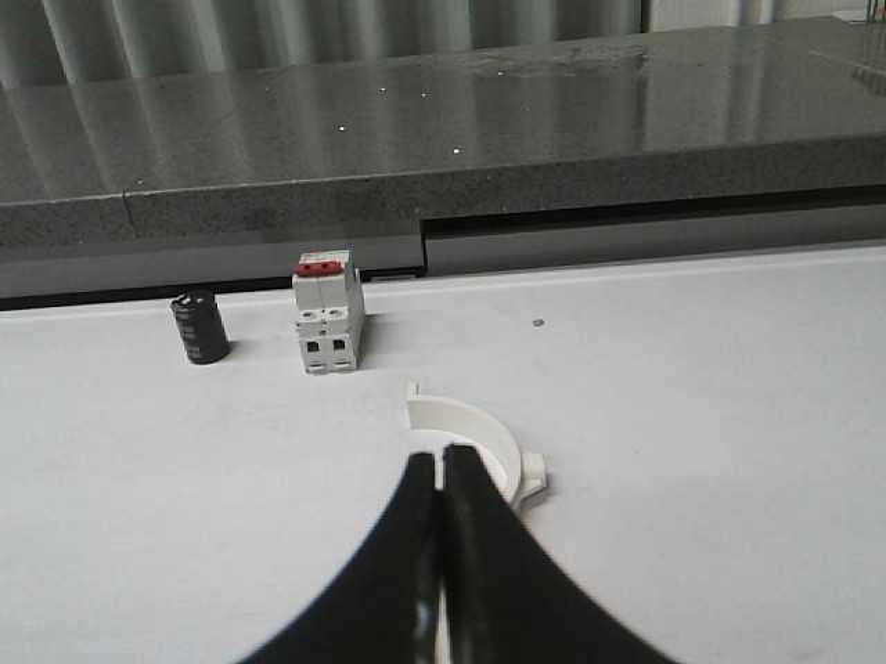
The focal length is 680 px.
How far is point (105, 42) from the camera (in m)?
1.080
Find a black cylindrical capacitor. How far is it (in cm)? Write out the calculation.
Position in the image: (195, 310)
Opposite edges: (189, 292), (212, 361)
Span in pixels = √((212 - 189)² + (361 - 292)²) = 73 px
True span ≈ 5.2 cm
Distance = focal length · true span / span in pixels = 680 · 5.2 / 73 = 48.4 cm
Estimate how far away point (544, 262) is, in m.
0.588
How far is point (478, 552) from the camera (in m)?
0.081
